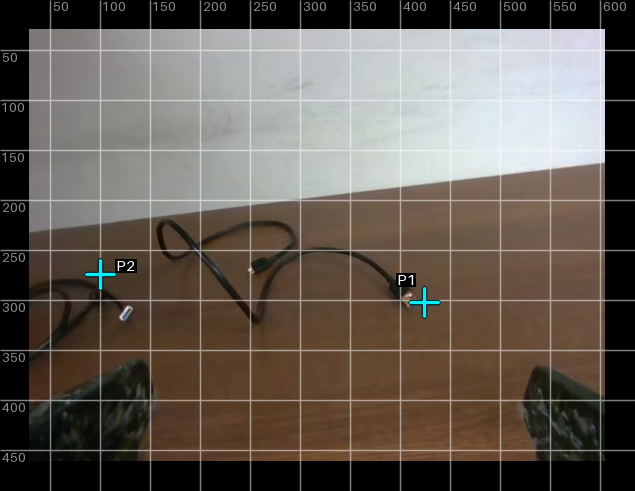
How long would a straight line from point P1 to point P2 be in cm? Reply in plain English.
My estimate is 41.0 cm.
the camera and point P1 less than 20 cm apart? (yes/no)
no
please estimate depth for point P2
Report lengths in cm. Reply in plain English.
About 52.1 cm from the camera.
